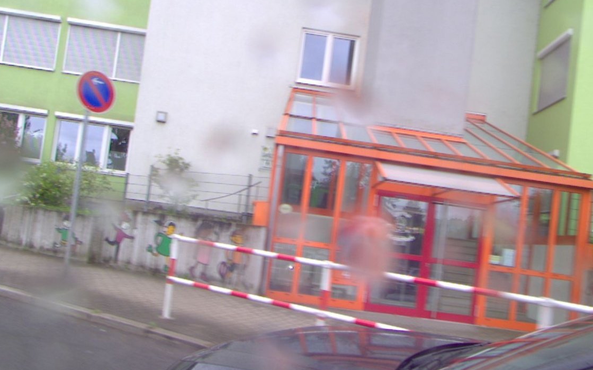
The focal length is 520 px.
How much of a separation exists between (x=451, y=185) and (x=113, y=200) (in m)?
13.0

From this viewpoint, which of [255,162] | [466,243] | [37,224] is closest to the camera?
[37,224]

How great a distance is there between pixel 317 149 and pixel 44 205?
6.69 metres

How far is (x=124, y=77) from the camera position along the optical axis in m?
19.0

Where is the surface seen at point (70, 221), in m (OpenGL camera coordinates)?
(-4.71, -0.76, -11.06)

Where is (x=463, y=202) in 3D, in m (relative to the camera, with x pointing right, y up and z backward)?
(3.12, -0.32, -9.63)

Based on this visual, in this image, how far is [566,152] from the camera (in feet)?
44.5

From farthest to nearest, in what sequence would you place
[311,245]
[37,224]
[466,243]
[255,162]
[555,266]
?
[255,162], [466,243], [37,224], [555,266], [311,245]

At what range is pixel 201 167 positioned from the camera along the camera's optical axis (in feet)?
52.5

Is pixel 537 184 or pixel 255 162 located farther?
pixel 255 162

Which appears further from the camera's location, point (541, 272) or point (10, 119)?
point (10, 119)

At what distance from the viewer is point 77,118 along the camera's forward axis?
61.2 ft

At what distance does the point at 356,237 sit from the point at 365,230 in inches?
84.5

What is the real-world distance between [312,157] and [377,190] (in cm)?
132

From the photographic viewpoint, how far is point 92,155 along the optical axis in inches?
740

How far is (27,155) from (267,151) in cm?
914

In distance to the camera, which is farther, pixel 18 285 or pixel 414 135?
pixel 414 135

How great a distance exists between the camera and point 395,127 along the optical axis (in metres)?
11.8

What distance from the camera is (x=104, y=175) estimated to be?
732 inches

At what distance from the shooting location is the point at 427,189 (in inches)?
379

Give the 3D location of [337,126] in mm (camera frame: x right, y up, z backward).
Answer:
(918, 1239, -11654)

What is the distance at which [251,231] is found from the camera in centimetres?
939

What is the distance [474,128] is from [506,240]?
14.7ft
